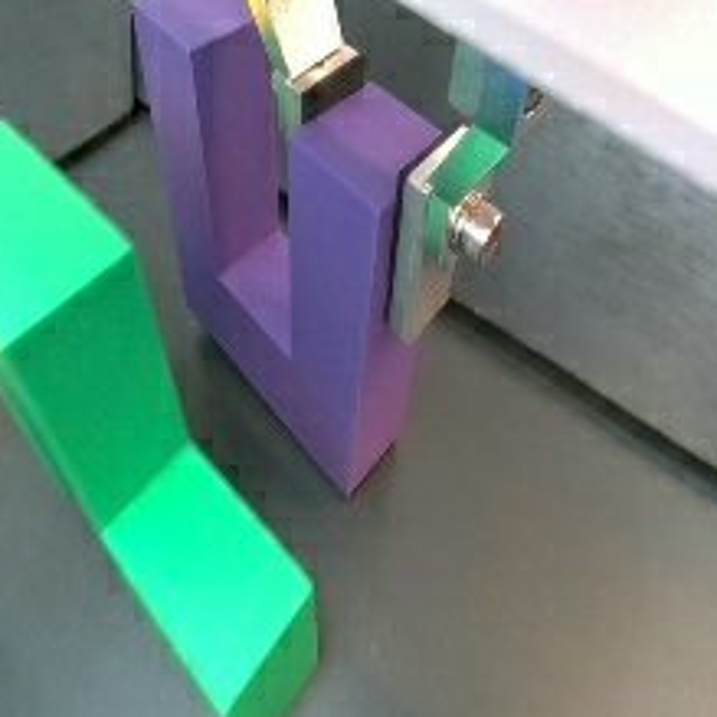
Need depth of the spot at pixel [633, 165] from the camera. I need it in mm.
208 millimetres.
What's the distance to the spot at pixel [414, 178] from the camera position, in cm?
Approximately 12 centimetres.
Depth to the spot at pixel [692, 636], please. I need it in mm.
Looks like 172 millimetres.
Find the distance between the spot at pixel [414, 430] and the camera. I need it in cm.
Roughly 21 centimetres from the viewpoint.
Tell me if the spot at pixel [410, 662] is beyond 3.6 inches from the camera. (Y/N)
Y
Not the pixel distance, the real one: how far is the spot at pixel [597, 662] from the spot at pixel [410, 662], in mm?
~60 millimetres
